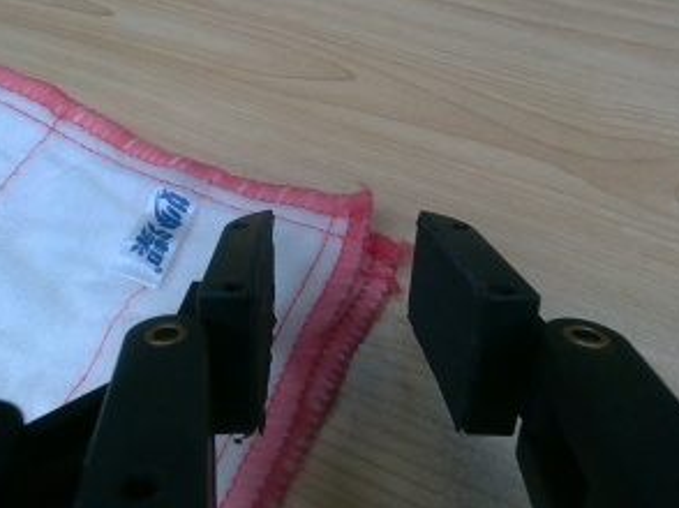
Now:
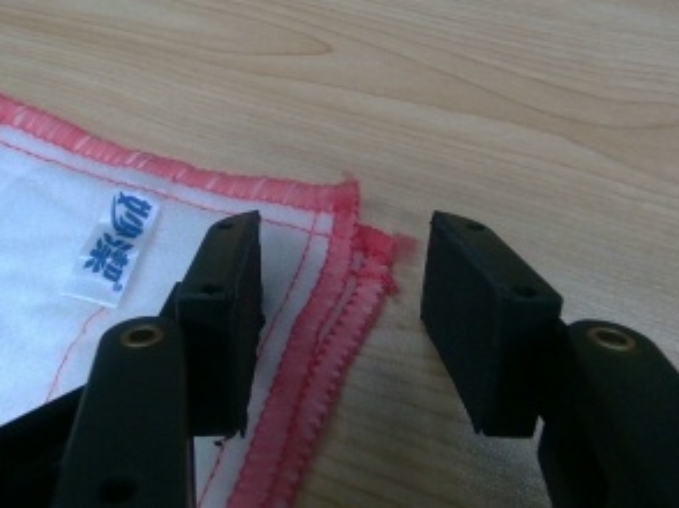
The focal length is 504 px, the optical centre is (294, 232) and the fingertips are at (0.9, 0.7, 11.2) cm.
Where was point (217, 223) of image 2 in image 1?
[231, 223]
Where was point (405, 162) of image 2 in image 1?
[413, 179]
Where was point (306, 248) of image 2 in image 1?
[322, 246]
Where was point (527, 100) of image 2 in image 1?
[525, 131]
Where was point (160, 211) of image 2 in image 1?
[197, 208]
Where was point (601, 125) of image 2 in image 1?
[590, 157]
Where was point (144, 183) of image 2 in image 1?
[184, 182]
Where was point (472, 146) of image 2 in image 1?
[473, 169]
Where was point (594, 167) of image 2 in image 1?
[581, 193]
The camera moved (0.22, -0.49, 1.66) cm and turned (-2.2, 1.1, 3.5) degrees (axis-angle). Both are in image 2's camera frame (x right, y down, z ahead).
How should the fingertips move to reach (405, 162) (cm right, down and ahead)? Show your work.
Same point in image 1: (413, 179)
Lens distortion: small
Corrected for the turn = (413, 179) rotated by (2.2, -1.1, -3.5) degrees = (399, 153)
Parallax in y = 153 - 162 = -9 px, too small to triangulate
Depth ≈ 12.8 cm
Right of the camera = (x - centre x) * depth / focal length = (405 - 294) * 12.8 / 504 = 2.8 cm
Down from the camera = (y - centre y) * depth / focal length = (162 - 232) * 12.8 / 504 = -1.8 cm
From the fingertips = (right, down, depth) - fingertips = (2.8, -1.8, 12.8) - (0.9, 0.7, 11.2) = (1.9, -2.5, 1.6) cm
Is that point where the fingertips would close? no
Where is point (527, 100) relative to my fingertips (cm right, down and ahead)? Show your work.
Same point in image 1: (525, 131)
Lens distortion: small
Corrected for the turn = (525, 131) rotated by (2.2, -1.1, -3.5) degrees = (508, 98)
Parallax in x = 508 - 527 = -19 px
Pixels from centre = 508 - 294 = 214 px
Depth = (focal length * move right - pixels from centre * move ahead) / parallax = (504 * 0.22 - 214 * 1.66) / (-19) = (110.88 - 355.24) / (-19) = -244.36 / (-19) = 12.9 cm
Right of the camera = (x - centre x) * depth / focal length = (527 - 294) * 12.9 / 504 = 6.0 cm
Down from the camera = (y - centre y) * depth / focal length = (100 - 232) * 12.9 / 504 = -3.4 cm
From the fingertips = (right, down, depth) - fingertips = (6.0, -3.4, 12.9) - (0.9, 0.7, 11.2) = (5.1, -4.1, 1.7) cm
Is that point where the fingertips would close? no
